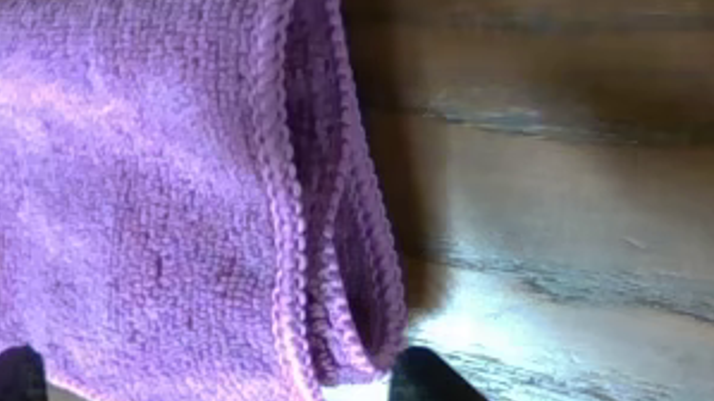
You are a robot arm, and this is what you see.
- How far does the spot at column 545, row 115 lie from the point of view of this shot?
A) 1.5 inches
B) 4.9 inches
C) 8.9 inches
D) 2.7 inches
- B
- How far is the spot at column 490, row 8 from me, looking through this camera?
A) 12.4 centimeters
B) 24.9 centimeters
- A
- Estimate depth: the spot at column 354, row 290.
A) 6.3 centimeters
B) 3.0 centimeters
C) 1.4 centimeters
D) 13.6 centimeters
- D
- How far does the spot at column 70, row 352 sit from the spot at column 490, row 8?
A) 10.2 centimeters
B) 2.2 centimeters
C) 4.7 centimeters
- A
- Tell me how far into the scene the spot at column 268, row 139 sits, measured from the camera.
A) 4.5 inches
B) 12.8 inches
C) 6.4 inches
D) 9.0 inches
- A
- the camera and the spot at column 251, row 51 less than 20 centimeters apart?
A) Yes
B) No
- A
